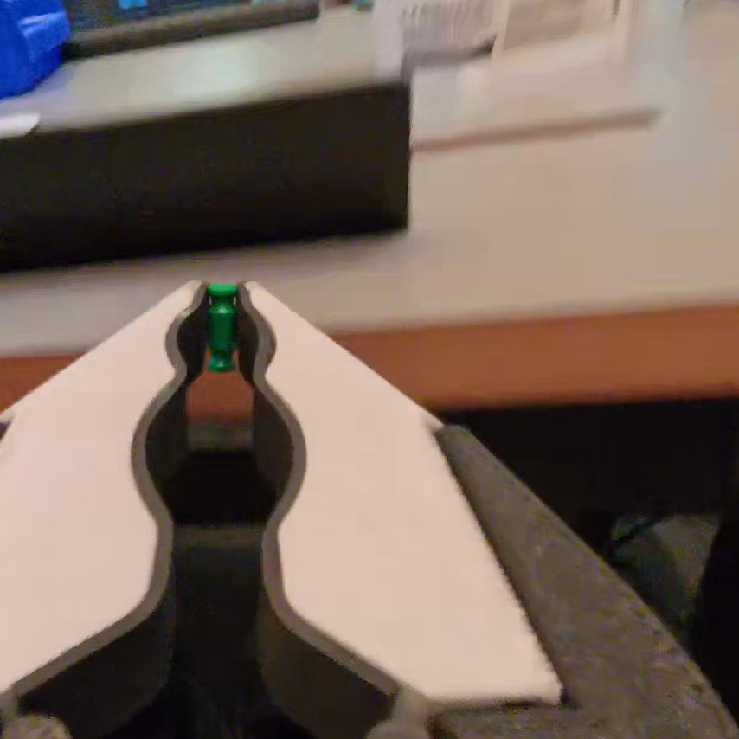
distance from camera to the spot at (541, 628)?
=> 7.5 centimetres.
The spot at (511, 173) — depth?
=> 31.6 centimetres.
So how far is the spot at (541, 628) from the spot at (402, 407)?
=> 3.6 centimetres.
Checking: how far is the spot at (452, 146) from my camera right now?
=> 35.5 centimetres.
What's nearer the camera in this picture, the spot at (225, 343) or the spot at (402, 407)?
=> The spot at (402, 407).
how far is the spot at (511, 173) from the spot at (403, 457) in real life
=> 24.8 centimetres.
